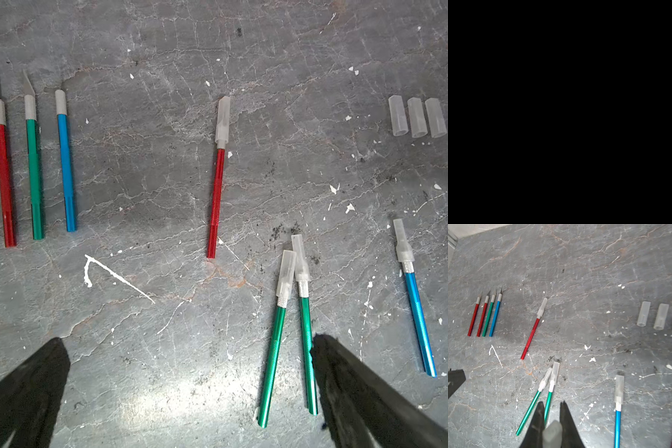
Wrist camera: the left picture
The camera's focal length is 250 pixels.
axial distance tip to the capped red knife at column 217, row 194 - 15 cm
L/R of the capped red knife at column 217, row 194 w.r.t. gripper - right
